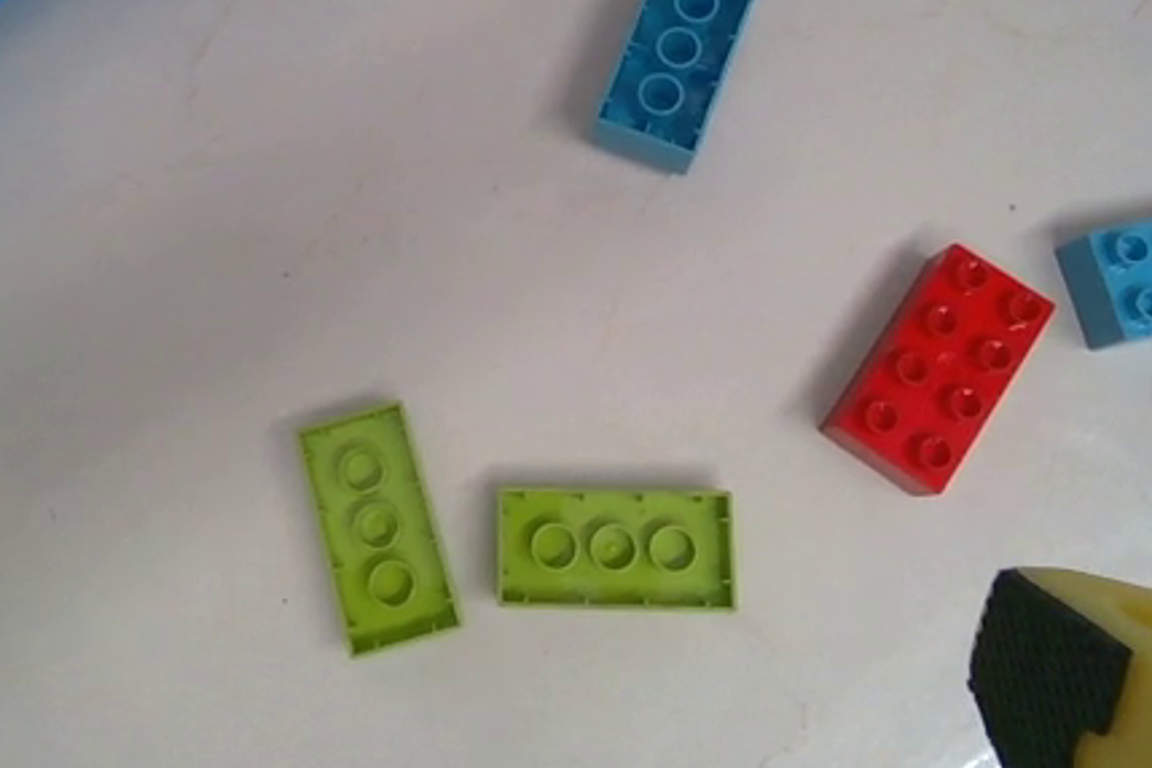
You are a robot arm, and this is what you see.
1. Looking from the camera, where would a wedge on the blue brick at (675, 60) stop it from drifting sideways into the green brick at (363, 476), right or left?
left
2. If the arm slides the blue brick at (675, 60) to the right in the image, does that move it away from or toward the green brick at (363, 476)?
away from
3. Turn the image upside down: which of the green brick at (363, 476) or the blue brick at (675, 60) would now appear higher?
the green brick
